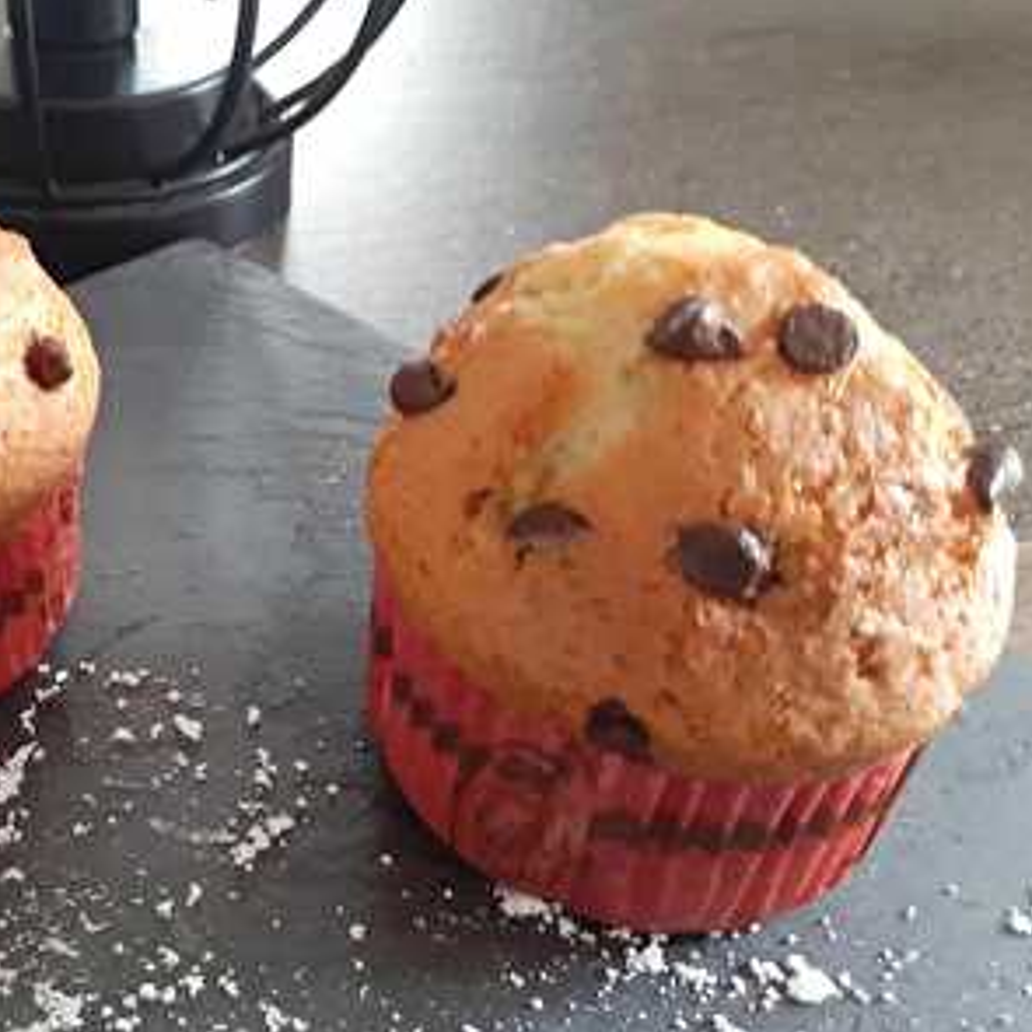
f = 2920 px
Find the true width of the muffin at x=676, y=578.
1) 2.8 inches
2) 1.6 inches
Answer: 1
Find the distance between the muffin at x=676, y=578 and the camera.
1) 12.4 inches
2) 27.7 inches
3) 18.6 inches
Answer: 1
